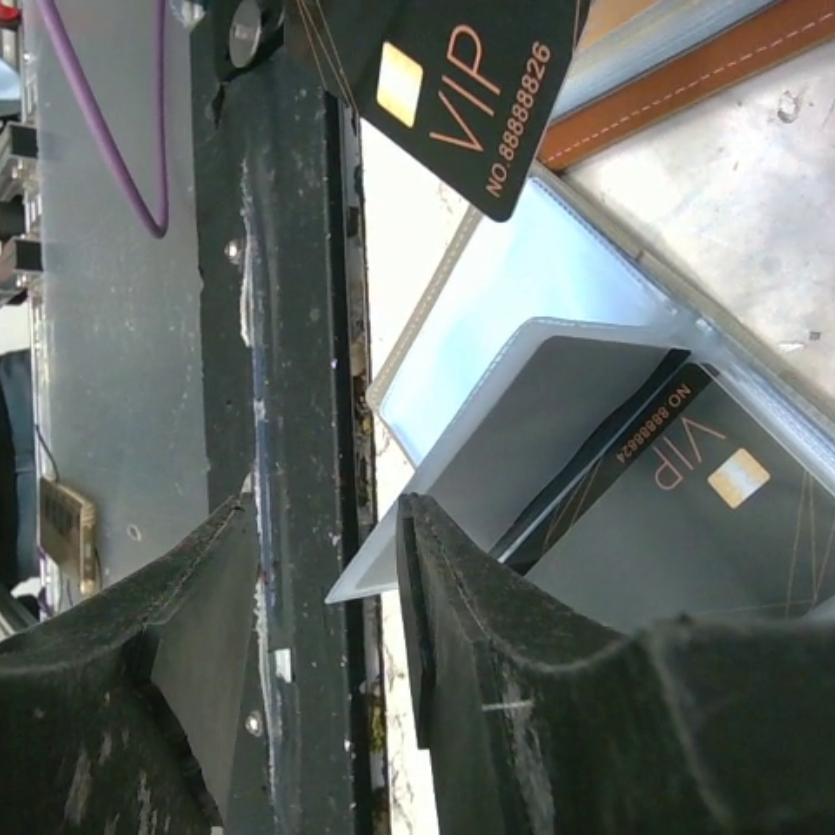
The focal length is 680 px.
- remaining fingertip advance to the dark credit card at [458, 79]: 19mm
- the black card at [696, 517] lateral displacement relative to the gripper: right: 82mm
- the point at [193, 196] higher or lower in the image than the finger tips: higher
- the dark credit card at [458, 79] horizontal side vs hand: right
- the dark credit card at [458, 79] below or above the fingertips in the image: above
